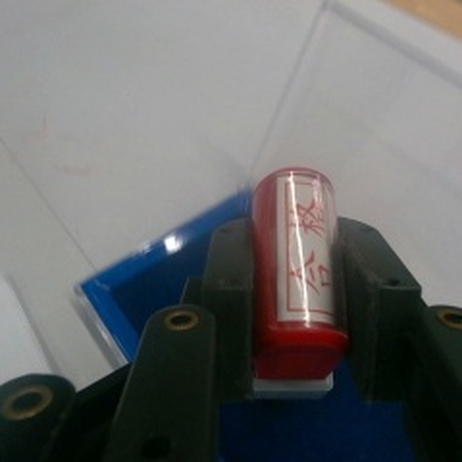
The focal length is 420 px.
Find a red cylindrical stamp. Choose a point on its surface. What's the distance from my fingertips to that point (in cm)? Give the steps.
Where the fingertips would meet: at (288, 254), depth ≈ 11.2 cm
Red cylindrical stamp: at (299, 347), depth ≈ 8.3 cm
Forward = object depth - fingertip depth = 8.3 - 11.2 = -2.9 cm
Right of the fingertips ≈ 0.0 cm
Down from the fingertips ≈ 1.7 cm
Total distance = √(forward² + right² + down²) = √((-2.9)² + 0.0² + 1.7²) = 3.4 cm
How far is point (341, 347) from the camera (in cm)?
8.6
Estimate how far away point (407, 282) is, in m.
0.075
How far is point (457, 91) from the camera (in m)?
0.274
